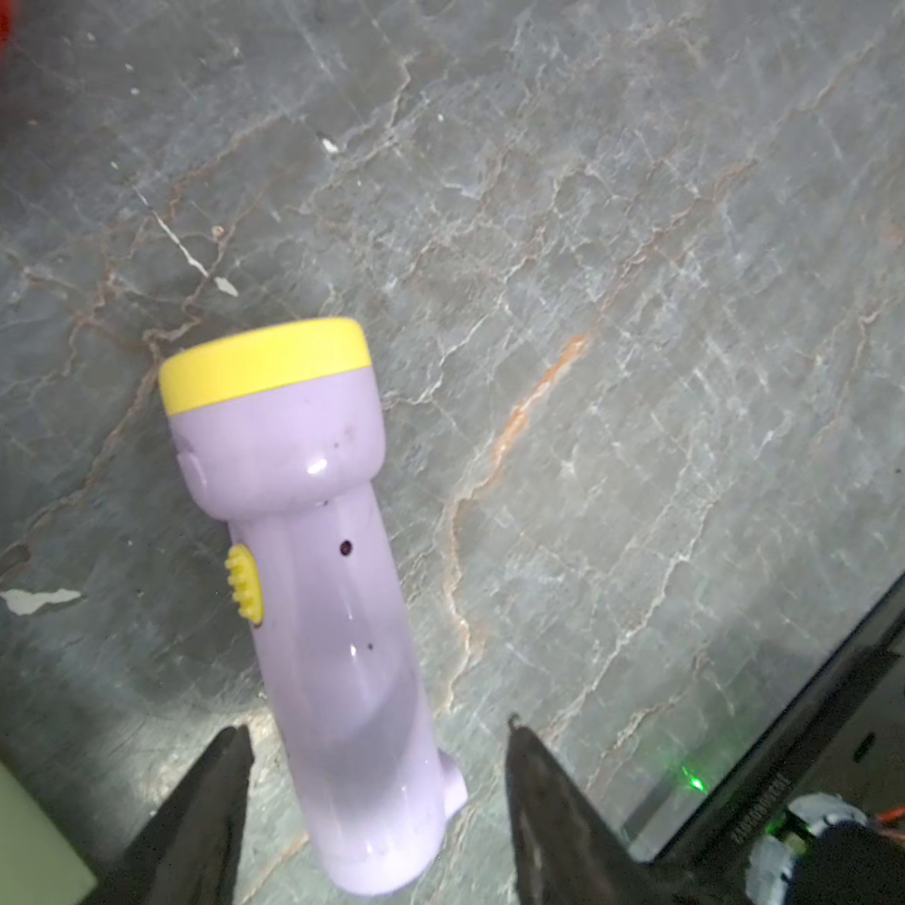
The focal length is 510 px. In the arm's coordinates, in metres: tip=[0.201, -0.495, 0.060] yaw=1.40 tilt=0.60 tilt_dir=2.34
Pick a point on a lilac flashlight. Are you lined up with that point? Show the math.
Lilac flashlight: pixel (300, 549)
Where the gripper would land if lowered straight down: (350, 704)
Offset right in the picture ~ -0.011 m
Offset up in the picture ~ 0.033 m
Picture right, in the arm's axes = (cos(yaw), sin(yaw)) = (cos(1.40), sin(1.40)) = (0.170, 0.985)
Picture up, in the arm's axes = (-sin(yaw), cos(yaw)) = (-0.985, 0.170)
Move = offset right * picture right + offset up * picture up = -0.011 * (0.170, 0.985) + 0.033 * (-0.985, 0.170) = (-0.034, -0.005) m
Target = tip + move = (0.201, -0.495) + (-0.034, -0.005) = (0.167, -0.500) m
Distance to move = sqrt((-0.034)**2 + (-0.005)**2) = 0.034 m
Lined up (within 0.02 m)? 0.034 >= 0.02, so no
